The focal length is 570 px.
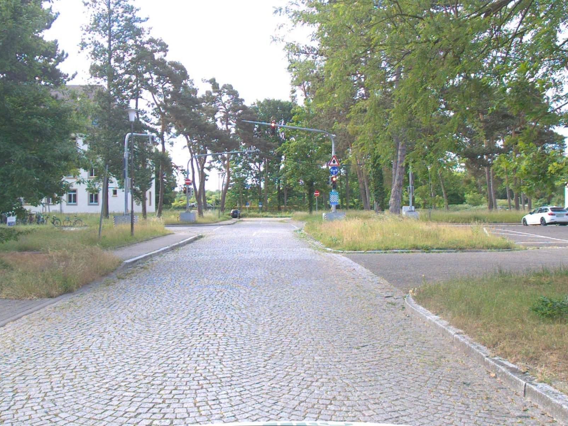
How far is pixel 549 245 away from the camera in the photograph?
2262cm

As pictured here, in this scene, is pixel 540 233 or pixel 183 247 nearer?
pixel 183 247

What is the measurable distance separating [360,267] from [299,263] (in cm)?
162

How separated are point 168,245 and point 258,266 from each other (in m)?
9.06

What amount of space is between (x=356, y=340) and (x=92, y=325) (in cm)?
357

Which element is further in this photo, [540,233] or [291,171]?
[291,171]

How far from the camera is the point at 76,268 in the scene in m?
12.1

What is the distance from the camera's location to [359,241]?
70.5 feet

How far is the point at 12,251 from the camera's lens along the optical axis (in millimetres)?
17564

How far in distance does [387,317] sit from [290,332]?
187 centimetres

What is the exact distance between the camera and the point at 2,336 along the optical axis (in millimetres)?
7457

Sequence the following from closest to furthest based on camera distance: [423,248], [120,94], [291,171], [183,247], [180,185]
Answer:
[423,248]
[183,247]
[120,94]
[180,185]
[291,171]

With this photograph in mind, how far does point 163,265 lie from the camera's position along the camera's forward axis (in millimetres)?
15801

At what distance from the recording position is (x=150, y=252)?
1913 cm

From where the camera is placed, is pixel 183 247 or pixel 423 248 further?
pixel 183 247

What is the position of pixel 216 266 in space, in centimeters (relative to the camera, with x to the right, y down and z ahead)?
(-175, 133, 1484)

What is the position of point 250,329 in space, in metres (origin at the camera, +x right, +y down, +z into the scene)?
(-0.43, 1.40, 7.21)

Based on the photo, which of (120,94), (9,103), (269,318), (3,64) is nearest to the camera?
(269,318)

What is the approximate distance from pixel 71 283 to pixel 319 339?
21.6 feet

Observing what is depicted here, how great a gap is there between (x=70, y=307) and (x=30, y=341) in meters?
2.65

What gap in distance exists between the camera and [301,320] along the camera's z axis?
7.85m

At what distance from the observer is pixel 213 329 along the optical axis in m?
7.21

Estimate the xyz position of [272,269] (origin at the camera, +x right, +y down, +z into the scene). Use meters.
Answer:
(-0.29, 1.32, 14.16)
